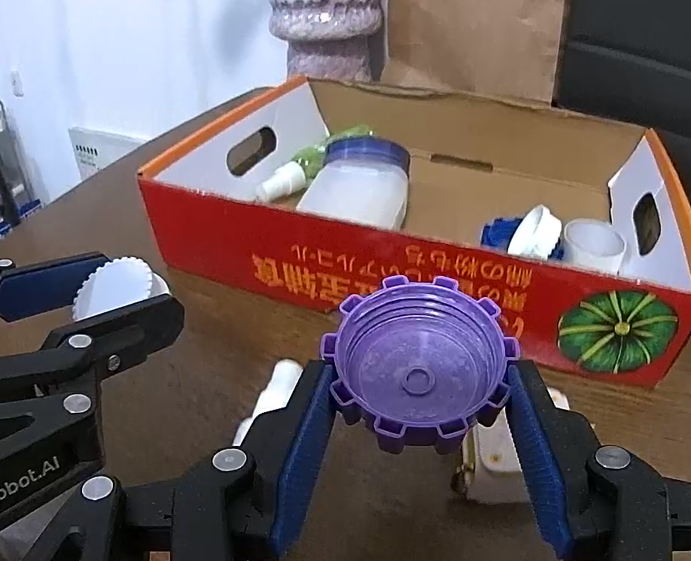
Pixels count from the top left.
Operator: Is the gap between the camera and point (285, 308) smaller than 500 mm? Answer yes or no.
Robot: yes
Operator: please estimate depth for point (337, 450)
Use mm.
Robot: 198 mm
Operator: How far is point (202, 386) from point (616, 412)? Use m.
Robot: 0.211 m
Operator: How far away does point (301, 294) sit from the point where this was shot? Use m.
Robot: 0.262 m
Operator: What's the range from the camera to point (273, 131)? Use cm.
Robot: 37.5 cm
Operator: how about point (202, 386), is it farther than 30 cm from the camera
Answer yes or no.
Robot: no
